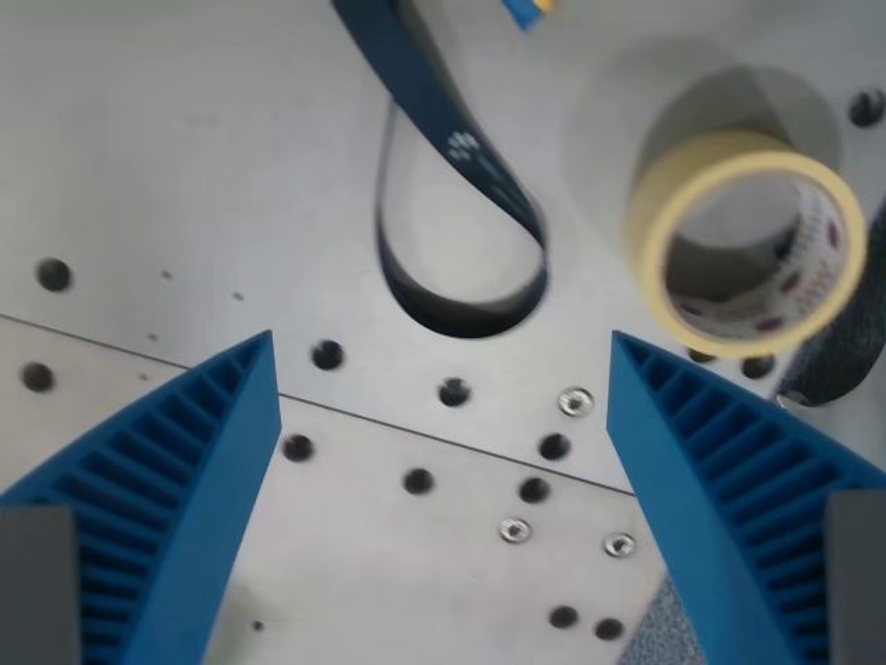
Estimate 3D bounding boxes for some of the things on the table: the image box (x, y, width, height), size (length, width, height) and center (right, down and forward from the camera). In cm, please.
yellow masking tape roll: [624, 132, 243, 224]; [9.6, 9.4, 5.3]; [13.6, -4.3, 39.5] cm

